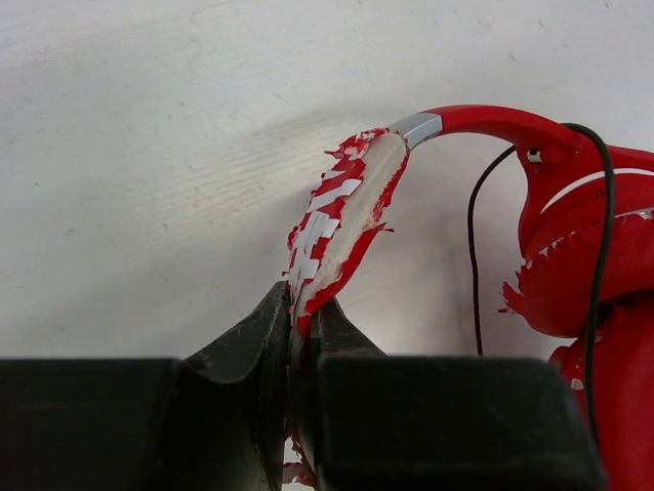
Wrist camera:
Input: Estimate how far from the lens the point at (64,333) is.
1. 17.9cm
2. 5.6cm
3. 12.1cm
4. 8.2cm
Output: 1.
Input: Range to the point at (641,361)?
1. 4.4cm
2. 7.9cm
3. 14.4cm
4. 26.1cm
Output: 3.
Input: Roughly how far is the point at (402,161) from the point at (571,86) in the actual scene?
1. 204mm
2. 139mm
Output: 1.
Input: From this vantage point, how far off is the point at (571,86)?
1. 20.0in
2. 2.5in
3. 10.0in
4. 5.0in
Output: 3.
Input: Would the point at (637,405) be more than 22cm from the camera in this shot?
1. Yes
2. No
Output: 2.
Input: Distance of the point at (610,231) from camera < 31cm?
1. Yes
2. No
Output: 1.
